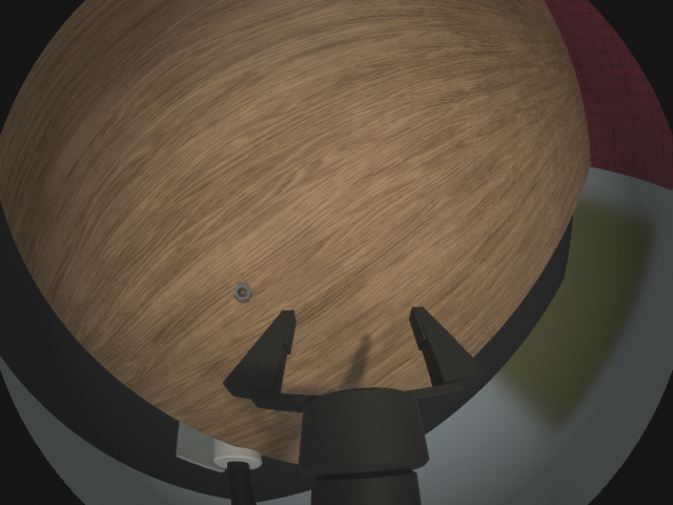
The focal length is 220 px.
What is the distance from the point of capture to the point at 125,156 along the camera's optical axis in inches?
4.07

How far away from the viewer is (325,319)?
207mm

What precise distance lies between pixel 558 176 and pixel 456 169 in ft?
1.415

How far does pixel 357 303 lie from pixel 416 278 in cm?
7.3

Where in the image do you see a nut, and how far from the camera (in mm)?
(241, 295), 168 mm

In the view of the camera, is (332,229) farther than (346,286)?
No

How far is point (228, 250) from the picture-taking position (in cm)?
15.8

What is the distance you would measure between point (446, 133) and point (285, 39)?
17.5 centimetres

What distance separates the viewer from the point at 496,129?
0.208m

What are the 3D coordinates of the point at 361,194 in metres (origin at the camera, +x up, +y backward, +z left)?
(0.048, -0.179, -0.020)

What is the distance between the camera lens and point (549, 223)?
0.344 metres

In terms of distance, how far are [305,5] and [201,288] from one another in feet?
0.862

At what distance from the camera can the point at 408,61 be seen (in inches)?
5.85

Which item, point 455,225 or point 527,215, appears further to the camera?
point 527,215

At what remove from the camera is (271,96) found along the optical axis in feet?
0.427

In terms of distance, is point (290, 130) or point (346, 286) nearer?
point (290, 130)

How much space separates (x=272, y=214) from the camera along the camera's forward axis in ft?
0.527

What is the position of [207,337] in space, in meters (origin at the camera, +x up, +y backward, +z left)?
(-0.079, -0.173, 0.120)
